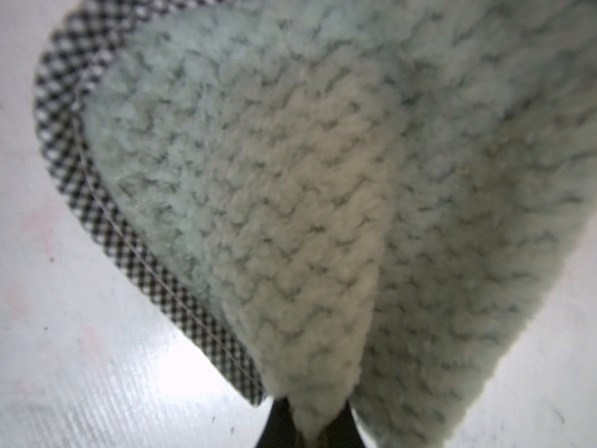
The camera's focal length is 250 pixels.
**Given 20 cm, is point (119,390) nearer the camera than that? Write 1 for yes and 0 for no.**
1

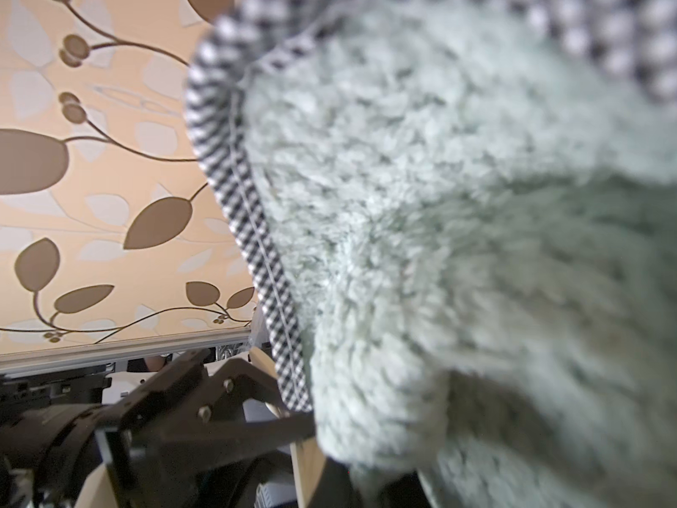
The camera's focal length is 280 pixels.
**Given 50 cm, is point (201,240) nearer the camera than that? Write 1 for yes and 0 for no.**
0

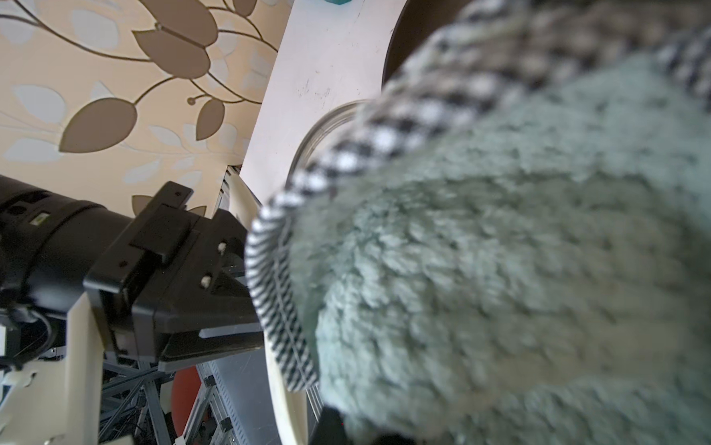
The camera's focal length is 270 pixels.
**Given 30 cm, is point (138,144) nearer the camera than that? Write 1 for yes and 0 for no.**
0

